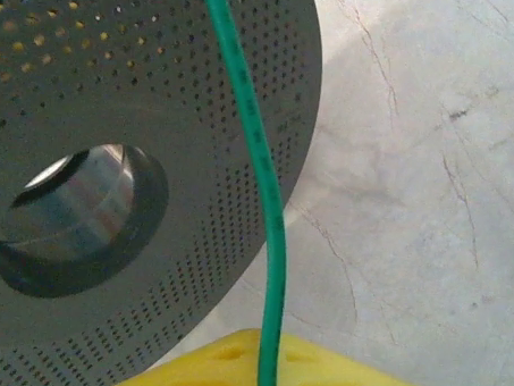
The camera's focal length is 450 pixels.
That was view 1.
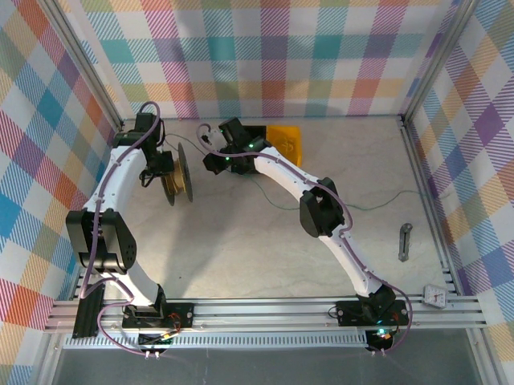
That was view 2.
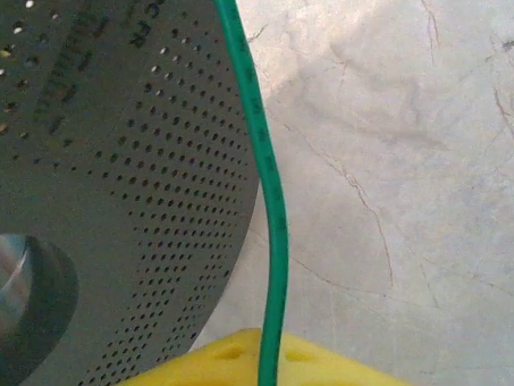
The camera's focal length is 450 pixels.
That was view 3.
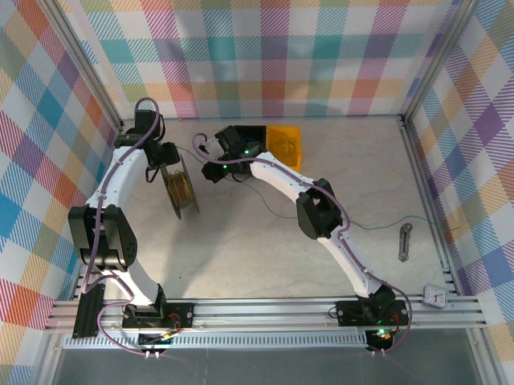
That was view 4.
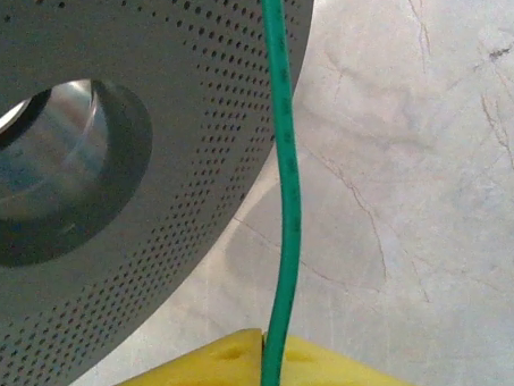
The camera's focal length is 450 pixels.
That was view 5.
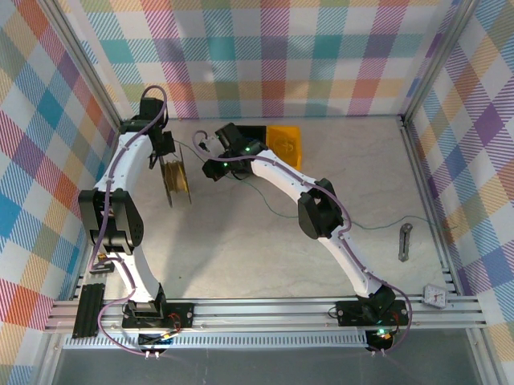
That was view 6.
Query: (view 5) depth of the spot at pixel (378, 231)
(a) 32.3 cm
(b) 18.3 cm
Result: b
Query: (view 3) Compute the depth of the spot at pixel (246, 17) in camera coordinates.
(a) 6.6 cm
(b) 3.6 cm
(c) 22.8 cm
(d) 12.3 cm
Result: c
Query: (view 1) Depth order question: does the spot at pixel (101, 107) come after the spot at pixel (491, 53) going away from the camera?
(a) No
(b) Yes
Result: a
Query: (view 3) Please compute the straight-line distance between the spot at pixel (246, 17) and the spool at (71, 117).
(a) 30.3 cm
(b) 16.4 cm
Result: b
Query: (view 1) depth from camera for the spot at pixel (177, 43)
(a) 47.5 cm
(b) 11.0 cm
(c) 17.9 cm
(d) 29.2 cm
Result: b
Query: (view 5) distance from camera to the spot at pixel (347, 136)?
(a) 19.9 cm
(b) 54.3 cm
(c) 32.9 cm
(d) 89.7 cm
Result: a
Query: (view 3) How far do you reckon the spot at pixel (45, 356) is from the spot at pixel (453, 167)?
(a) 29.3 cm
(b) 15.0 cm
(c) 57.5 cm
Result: b
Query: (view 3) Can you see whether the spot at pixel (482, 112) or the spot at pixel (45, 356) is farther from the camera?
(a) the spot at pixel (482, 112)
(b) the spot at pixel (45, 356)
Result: a
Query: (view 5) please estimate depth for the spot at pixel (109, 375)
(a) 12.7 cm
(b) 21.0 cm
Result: b
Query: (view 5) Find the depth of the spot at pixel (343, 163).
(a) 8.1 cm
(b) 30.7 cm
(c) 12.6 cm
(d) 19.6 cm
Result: d
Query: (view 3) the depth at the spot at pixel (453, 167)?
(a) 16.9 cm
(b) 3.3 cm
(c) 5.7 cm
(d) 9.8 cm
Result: a
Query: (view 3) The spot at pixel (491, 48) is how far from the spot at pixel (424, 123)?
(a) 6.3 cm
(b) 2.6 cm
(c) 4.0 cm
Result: c
